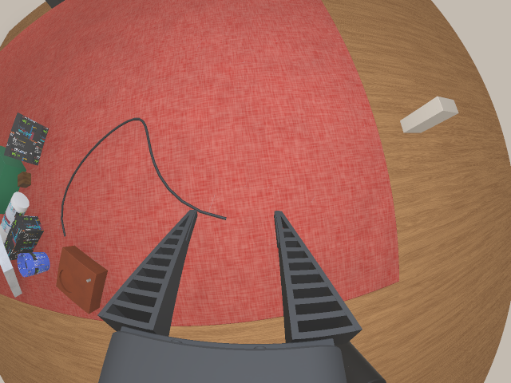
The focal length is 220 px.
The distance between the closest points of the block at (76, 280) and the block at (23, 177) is 22 cm.
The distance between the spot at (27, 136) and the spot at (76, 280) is 33 cm.
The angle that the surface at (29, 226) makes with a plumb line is 0 degrees.
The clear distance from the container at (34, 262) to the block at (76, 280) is 6 cm.
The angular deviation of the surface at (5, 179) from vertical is 0 degrees.
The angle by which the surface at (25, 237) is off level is 90 degrees.
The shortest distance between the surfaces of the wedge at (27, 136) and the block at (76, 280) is 23 cm.
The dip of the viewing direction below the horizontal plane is 83 degrees.
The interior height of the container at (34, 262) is 6 cm.
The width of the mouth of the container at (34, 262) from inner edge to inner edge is 4 cm.
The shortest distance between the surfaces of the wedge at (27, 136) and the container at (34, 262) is 20 cm.
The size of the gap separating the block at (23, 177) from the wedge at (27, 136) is 2 cm.
